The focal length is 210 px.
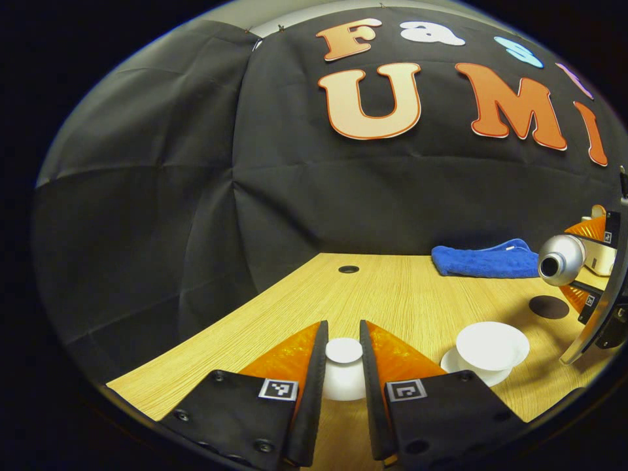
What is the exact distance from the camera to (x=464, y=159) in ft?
1.418

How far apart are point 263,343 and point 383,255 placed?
0.510m

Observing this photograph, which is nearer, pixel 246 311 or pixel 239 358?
pixel 239 358

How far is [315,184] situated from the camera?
2.101 ft

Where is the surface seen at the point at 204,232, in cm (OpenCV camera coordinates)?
(-32.4, -1.1, 55.8)

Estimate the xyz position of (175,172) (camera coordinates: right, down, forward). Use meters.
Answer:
(-0.376, -0.189, 0.447)

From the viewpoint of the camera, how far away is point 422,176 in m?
0.510

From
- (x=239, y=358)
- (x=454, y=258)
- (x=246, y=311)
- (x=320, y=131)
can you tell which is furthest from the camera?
(x=320, y=131)

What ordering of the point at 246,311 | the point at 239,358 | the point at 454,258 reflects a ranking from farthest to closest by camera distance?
the point at 454,258 > the point at 246,311 > the point at 239,358

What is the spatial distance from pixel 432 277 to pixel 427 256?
170 mm

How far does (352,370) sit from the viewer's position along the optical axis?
3.45 inches

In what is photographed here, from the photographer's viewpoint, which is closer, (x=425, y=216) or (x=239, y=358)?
(x=239, y=358)

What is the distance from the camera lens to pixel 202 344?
0.233 meters

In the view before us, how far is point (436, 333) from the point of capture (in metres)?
0.232

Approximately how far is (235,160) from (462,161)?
0.717 metres

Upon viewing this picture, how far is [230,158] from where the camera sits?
63.2 cm

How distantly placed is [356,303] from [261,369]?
1.034 ft

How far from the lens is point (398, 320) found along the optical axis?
29.0 cm

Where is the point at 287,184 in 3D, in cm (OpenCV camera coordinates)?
(-8.9, -18.7, 66.4)

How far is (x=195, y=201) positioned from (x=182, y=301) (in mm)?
314

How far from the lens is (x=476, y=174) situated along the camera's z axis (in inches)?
16.91

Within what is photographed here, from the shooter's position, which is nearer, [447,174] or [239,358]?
[239,358]

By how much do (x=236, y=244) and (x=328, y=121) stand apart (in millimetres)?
548
